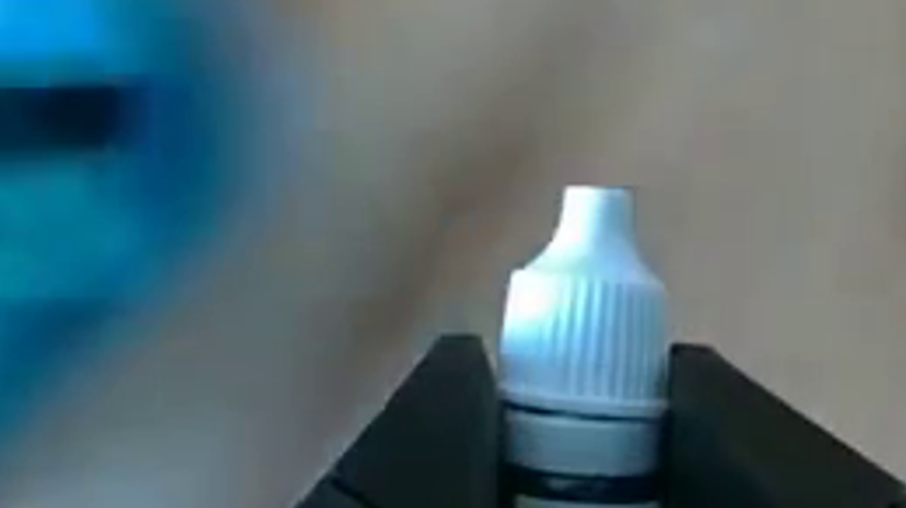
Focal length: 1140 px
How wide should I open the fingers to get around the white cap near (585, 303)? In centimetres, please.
1.3 centimeters.
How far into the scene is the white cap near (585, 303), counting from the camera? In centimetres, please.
9.7 centimeters.
